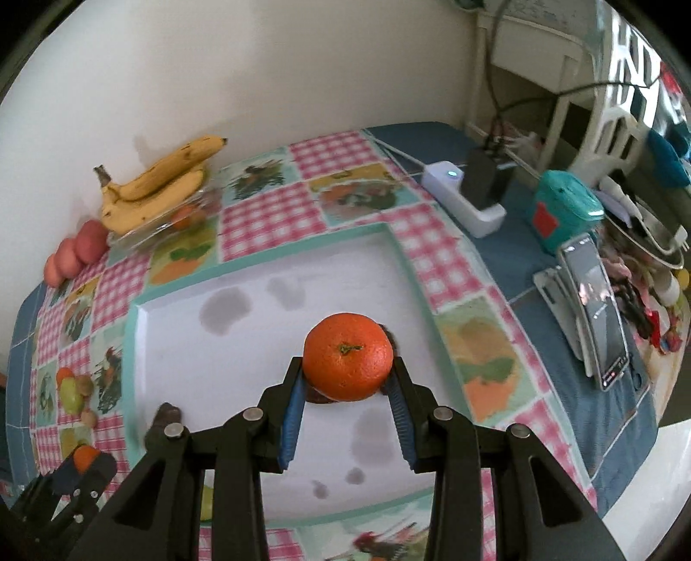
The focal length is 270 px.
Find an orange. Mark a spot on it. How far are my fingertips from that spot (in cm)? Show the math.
Where the fingertips would meet: at (346, 369), depth ≈ 12.9 cm
Orange: at (349, 353), depth ≈ 9.9 cm
Forward = object depth − fingertip depth = 9.9 − 12.9 = -3.0 cm
Right of the fingertips ≈ 0.1 cm
Down from the fingertips ≈ -1.5 cm
Straight-line distance = √(forward² + right² + down²) = √((-3.0)² + 0.1² + (-1.5)²) = 3.4 cm
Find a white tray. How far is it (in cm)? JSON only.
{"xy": [221, 338], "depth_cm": 23.5}
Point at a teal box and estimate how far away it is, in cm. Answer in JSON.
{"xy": [565, 209], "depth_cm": 21.2}
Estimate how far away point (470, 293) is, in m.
0.24
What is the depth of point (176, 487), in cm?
4.3
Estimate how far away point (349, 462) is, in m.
0.18
